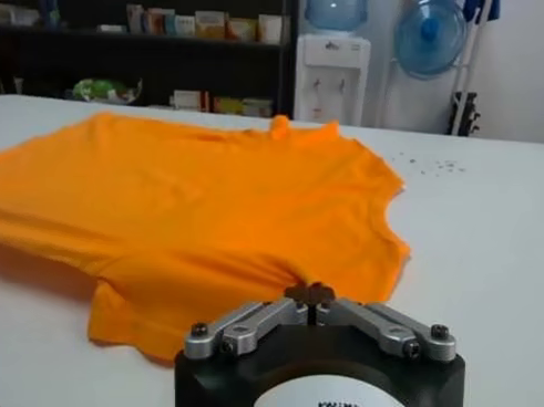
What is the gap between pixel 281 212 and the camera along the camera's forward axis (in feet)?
1.247

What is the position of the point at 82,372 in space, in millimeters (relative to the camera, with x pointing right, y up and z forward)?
(-115, -103, 225)

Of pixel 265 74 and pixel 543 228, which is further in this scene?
pixel 265 74

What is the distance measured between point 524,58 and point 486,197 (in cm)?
165.8

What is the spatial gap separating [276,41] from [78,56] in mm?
1163

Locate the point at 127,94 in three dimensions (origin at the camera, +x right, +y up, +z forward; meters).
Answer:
(-0.770, 0.584, 1.980)

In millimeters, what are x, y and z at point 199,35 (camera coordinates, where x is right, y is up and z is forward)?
(-348, 814, 1777)

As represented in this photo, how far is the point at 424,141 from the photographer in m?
0.621

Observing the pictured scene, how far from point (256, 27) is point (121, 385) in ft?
5.803

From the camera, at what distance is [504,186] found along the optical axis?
468 mm

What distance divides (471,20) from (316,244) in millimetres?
1413

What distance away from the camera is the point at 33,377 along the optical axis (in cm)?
22.2

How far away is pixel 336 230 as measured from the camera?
35.7cm

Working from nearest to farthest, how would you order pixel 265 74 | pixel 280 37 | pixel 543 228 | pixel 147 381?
pixel 147 381, pixel 543 228, pixel 280 37, pixel 265 74

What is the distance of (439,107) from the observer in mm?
1798

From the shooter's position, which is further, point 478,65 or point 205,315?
point 478,65

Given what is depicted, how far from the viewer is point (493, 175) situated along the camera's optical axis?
50.1 cm

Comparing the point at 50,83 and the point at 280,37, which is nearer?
the point at 280,37

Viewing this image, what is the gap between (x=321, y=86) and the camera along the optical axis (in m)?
1.538

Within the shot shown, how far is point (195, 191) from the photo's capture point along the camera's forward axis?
0.416m

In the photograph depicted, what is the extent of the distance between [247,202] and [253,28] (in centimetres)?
156.5

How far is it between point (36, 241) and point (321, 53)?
1.378 metres

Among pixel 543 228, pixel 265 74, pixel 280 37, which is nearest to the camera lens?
pixel 543 228
